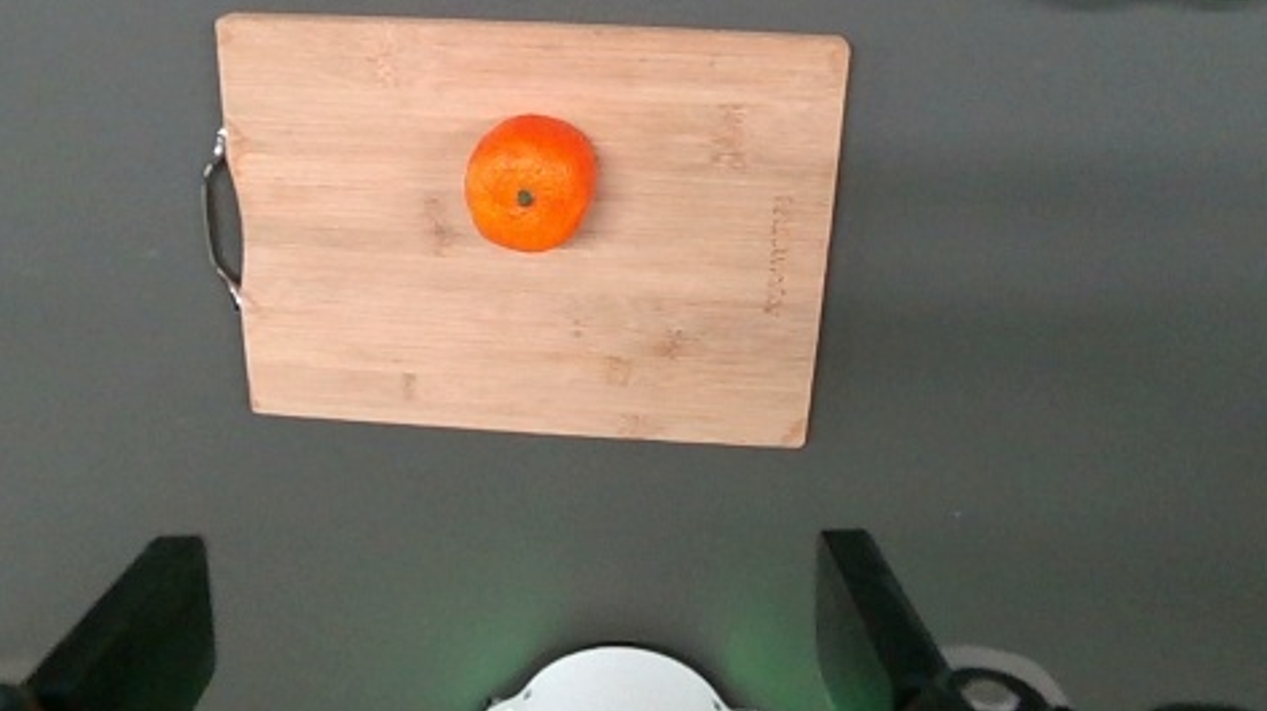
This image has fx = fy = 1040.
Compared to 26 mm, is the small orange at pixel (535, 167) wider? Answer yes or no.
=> Yes
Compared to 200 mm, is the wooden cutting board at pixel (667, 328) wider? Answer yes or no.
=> Yes
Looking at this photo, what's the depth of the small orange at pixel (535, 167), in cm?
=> 50.6 cm
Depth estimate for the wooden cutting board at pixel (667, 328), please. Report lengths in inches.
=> 23.1 in
